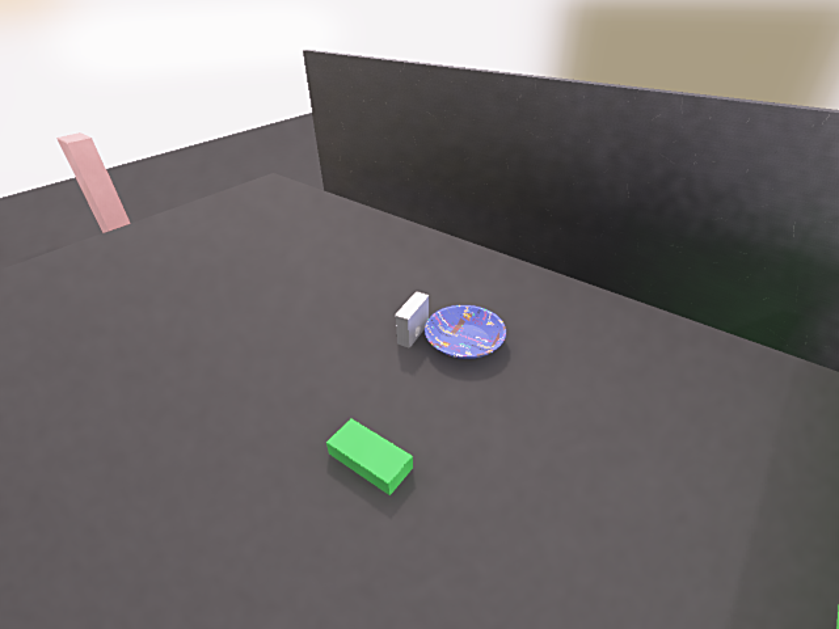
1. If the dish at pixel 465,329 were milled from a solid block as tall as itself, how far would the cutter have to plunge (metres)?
~0.023 meters
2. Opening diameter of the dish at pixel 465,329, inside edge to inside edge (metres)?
~0.123 meters
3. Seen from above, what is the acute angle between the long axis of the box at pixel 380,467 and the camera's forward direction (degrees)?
~53 deg
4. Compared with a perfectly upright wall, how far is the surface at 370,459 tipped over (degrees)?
~90 deg
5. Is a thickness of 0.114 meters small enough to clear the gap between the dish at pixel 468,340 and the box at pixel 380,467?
Yes
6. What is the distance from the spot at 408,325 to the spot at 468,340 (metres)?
~0.108 meters
